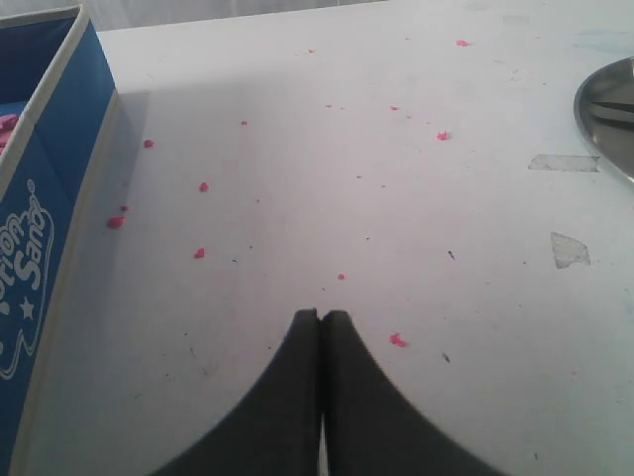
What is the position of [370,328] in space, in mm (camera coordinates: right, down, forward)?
(31, 63, 273)

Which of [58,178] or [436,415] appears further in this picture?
[58,178]

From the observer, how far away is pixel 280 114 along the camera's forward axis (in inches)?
17.94

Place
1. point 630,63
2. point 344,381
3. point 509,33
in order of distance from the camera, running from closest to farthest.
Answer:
1. point 344,381
2. point 630,63
3. point 509,33

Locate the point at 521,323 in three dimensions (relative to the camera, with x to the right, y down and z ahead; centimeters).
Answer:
(11.3, 5.9, 27.0)

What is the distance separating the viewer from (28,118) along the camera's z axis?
299mm

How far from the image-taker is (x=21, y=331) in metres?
0.25

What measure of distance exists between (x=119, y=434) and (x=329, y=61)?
41.9 centimetres

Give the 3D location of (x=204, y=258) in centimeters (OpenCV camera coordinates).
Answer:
(-7.3, 2.8, 32.1)

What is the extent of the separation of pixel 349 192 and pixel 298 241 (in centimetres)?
6.1

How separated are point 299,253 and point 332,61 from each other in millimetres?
292

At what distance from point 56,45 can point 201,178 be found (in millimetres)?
223

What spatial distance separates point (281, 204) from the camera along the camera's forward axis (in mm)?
357

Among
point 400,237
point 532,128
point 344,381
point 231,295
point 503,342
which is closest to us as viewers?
point 344,381

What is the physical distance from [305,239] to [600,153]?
0.740 feet

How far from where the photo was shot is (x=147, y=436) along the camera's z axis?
0.24 metres

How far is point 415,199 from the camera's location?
351mm

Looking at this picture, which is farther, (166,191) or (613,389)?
(166,191)

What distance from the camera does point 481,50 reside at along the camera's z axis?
0.53m

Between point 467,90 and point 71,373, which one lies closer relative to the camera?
point 71,373

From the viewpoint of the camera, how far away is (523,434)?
0.23 metres

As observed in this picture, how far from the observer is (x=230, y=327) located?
280 millimetres

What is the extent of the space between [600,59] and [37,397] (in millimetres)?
553
